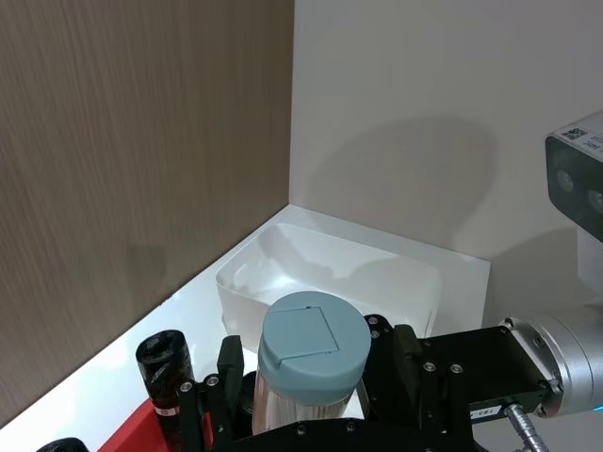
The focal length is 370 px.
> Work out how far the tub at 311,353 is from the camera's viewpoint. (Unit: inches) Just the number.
6.5
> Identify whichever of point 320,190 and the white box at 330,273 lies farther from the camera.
point 320,190
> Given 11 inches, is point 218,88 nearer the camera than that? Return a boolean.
False
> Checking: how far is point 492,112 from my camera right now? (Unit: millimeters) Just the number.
670
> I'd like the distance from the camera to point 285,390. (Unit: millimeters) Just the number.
163
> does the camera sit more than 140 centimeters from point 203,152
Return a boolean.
False
